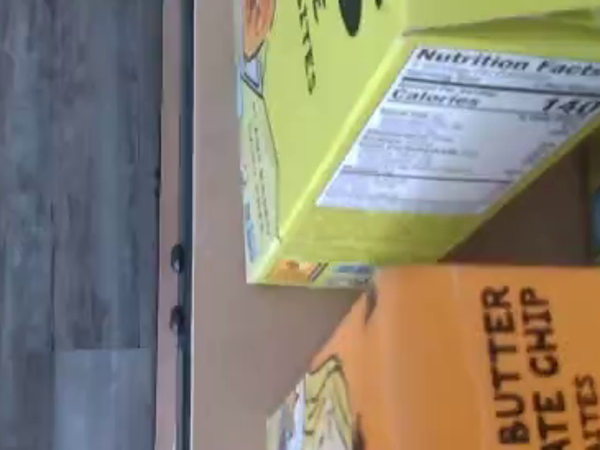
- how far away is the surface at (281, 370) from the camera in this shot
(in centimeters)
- Roughly 28.7cm.
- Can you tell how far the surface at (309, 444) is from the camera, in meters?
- I'd say 0.197m.
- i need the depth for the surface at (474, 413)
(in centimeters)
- Close to 13.7cm.
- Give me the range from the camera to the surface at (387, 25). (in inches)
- Looks like 6.5in.
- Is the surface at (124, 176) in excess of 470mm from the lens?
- Yes.
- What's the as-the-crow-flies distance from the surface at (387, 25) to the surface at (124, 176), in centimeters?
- Just about 92.3cm.
